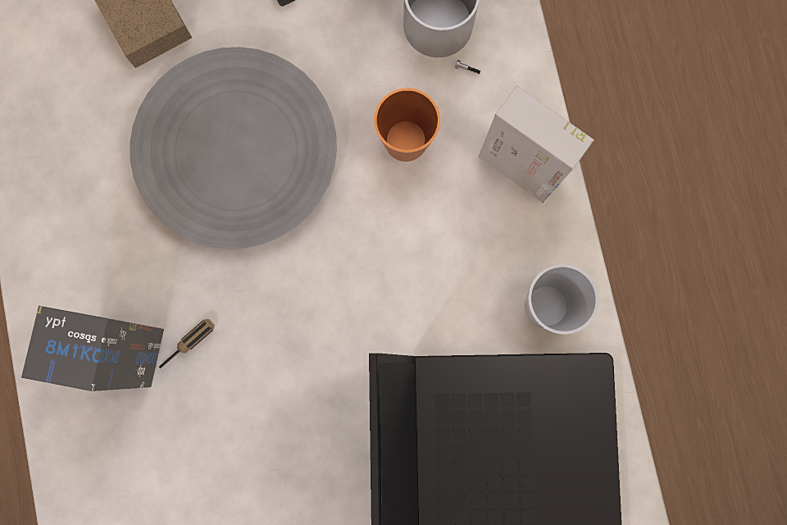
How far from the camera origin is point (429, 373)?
98.5cm

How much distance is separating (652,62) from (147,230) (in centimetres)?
141.9

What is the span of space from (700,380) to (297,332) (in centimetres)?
123.6

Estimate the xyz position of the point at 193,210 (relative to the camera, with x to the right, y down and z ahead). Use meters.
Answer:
(-0.241, -0.062, 1.012)

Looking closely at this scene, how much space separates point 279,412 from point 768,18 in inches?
65.00

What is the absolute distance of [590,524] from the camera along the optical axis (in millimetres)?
964

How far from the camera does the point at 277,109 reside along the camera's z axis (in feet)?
3.392

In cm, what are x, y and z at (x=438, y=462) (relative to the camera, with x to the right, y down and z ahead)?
(5.2, 23.0, 97.2)

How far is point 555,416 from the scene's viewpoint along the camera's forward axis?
0.979 m

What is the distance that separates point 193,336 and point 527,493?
42.7cm

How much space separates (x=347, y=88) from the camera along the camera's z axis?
1.042 m

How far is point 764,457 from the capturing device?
6.218 ft

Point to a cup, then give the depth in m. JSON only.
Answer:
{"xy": [561, 299], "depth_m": 1.005}

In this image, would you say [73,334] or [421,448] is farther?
[421,448]

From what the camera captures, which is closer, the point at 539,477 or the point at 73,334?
the point at 73,334

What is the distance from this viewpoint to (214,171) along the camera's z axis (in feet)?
3.359

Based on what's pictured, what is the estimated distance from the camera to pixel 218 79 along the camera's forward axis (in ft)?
3.386
